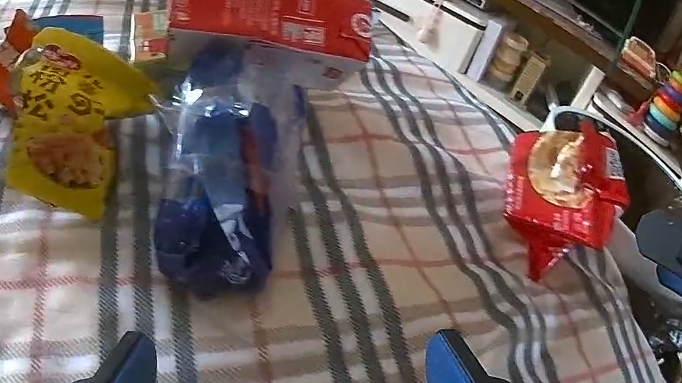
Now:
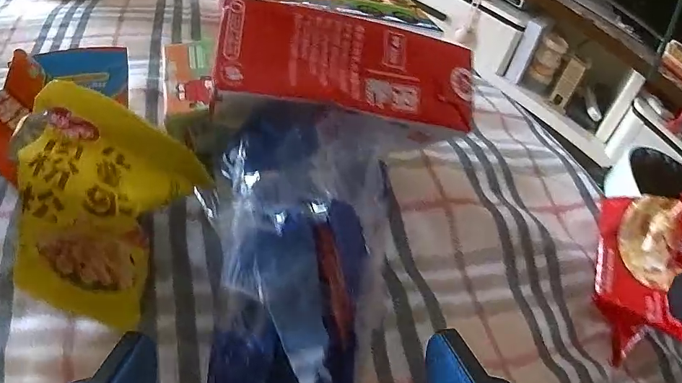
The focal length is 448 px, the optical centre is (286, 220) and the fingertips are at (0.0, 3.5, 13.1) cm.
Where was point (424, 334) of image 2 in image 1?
[341, 231]
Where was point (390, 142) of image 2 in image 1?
[305, 74]
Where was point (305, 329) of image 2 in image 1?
[229, 192]
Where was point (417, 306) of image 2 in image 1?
[335, 210]
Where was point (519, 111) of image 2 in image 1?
[449, 79]
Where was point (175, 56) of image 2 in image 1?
[142, 21]
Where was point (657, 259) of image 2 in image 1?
[565, 183]
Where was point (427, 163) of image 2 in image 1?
[352, 108]
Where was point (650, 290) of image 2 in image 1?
[559, 208]
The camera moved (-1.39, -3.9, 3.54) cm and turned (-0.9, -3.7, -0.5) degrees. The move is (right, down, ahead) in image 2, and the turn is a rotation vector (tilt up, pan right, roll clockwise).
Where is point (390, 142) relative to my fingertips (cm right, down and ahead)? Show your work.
In image 1: (305, 74)
Lens distortion: too large to triangulate
Depth ≈ 14.1 cm
Right of the camera = (x - centre x) * depth / focal length = (390 - 286) * 14.1 / 448 = 3.3 cm
Down from the camera = (y - centre y) * depth / focal length = (142 - 220) * 14.1 / 448 = -2.5 cm
Offset = (right, down, depth) - fingertips = (3.3, -2.5, 14.1) - (0.0, 3.5, 13.1) = (3.3, -6.0, 1.0) cm
Between the fingers? no
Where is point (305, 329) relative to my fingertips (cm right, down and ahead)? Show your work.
In image 1: (229, 192)
Lens distortion: small
Without the rotation = (229, 192) rotated by (0.9, 3.7, 0.5) degrees = (258, 185)
Shift in y = 185 - 329 = -144 px
Pixels from centre = 185 - 220 = -35 px
Depth = (focal length * move down - pixels from centre * move ahead) / shift = (448 * (-3.9) - (-35) * 3.54) / (-144) = (-1747.2 - (-123.9)) / (-144) = -1623.3 / (-144) = 11.3 cm
Right of the camera = (x - centre x) * depth / focal length = (305 - 286) * 11.3 / 448 = 0.5 cm
Down from the camera = (y - centre y) * depth / focal length = (329 - 220) * 11.3 / 448 = 2.7 cm
Offset = (right, down, depth) - fingertips = (0.5, 2.7, 11.3) - (0.0, 3.5, 13.1) = (0.5, -0.8, -1.8) cm
Between the fingers? maybe
